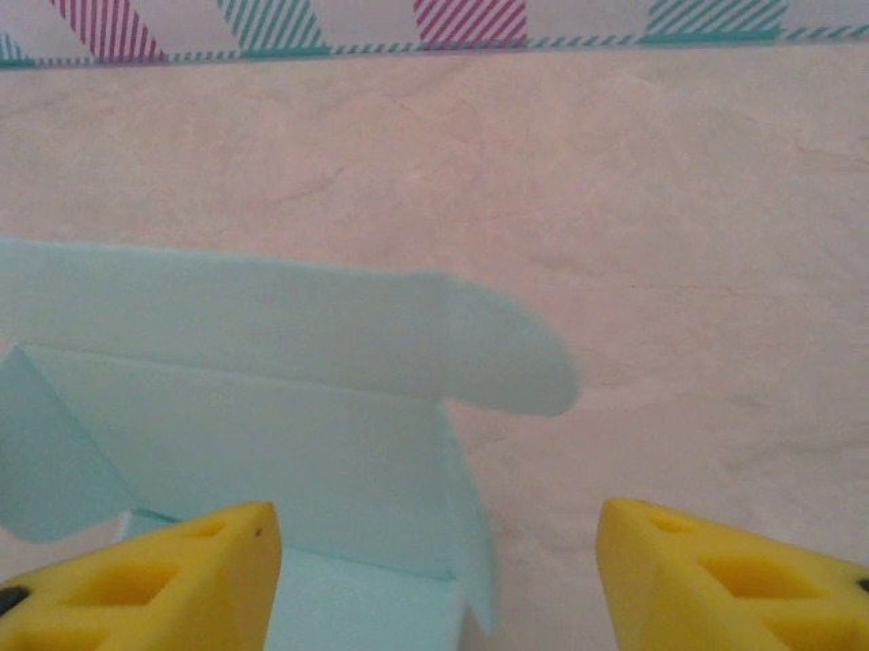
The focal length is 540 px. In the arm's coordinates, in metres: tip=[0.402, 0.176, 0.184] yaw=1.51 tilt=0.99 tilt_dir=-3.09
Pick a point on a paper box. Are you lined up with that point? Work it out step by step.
Paper box: at (179, 385)
Going straight down, the gripper lands at: (503, 590)
Error right in the image ≈ -0.087 m
Error up in the image ≈ 0.052 m
Image right, in the arm's axes = (cos(yaw), sin(yaw)) = (cos(1.51), sin(1.51)) = (0.061, 0.998)
Image up, in the arm's axes = (-sin(yaw), cos(yaw)) = (-0.998, 0.061)
Move = error right × image right + error up × image up = -0.087 × (0.061, 0.998) + 0.052 × (-0.998, 0.061) = (-0.057, -0.084) m
New position = tip + move = (0.402, 0.176) + (-0.057, -0.084) = (0.345, 0.092) m
Length of the move = √((-0.057)² + (-0.084)²) = 0.102 m
Lined up (within 0.02 m)? 0.102 ≥ 0.02, so no
